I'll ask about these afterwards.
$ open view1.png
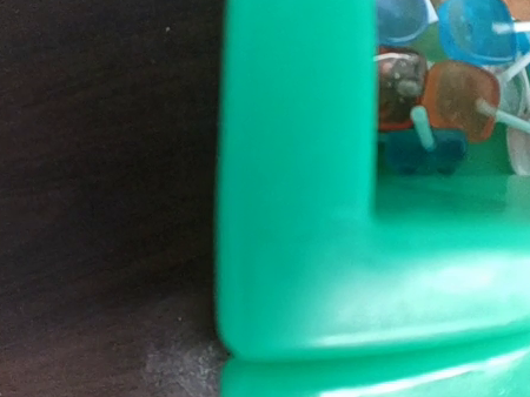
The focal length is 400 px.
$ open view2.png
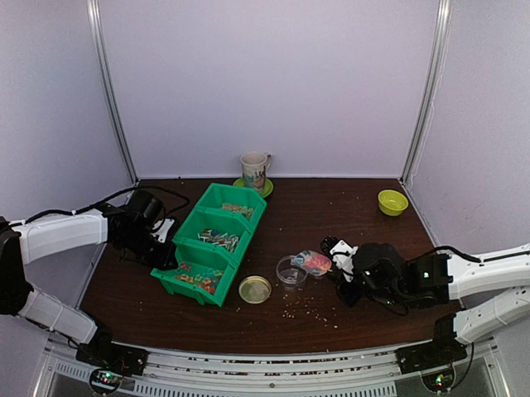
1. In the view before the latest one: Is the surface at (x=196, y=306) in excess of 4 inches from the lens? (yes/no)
yes
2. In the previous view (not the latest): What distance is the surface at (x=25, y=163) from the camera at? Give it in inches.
Maybe 5.4 inches.
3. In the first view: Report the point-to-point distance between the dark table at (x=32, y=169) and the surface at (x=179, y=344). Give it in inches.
Just about 3.6 inches.
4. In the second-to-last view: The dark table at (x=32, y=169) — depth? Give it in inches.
That's 5.4 inches.
